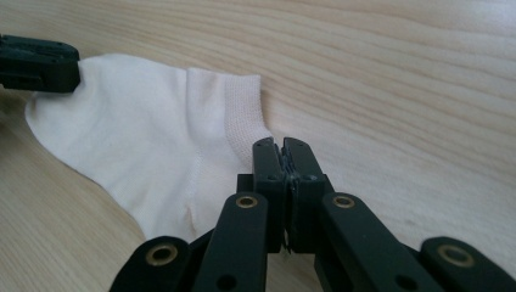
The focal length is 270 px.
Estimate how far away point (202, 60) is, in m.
0.162
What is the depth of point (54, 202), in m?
0.149
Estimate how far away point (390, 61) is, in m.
0.125
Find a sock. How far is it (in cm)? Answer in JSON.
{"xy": [155, 129], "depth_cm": 13.5}
